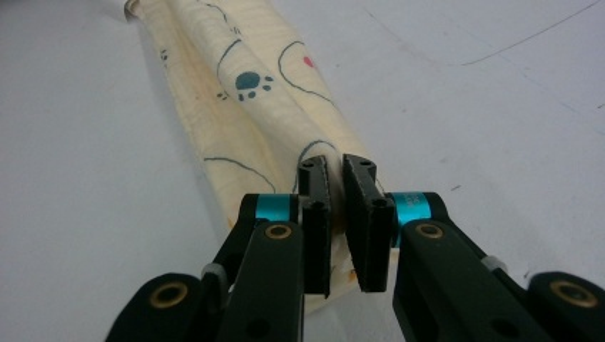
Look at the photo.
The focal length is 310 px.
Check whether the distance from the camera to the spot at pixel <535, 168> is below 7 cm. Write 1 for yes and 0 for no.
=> 0
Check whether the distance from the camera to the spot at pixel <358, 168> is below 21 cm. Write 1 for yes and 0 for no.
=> 1
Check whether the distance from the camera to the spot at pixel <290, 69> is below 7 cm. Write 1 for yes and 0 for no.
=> 0
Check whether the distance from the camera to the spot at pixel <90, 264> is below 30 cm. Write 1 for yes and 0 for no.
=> 1
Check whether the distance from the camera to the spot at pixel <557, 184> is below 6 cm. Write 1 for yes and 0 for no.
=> 0
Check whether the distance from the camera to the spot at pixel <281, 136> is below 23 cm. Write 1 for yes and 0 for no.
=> 1
